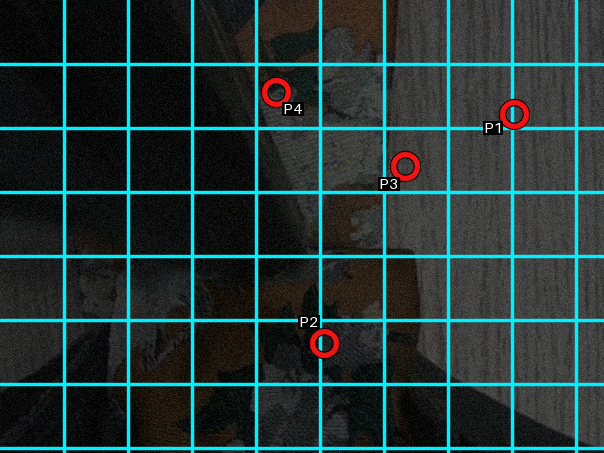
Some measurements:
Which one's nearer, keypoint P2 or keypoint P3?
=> keypoint P2
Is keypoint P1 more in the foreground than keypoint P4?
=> no
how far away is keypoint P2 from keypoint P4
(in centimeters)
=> 4.8 centimetres
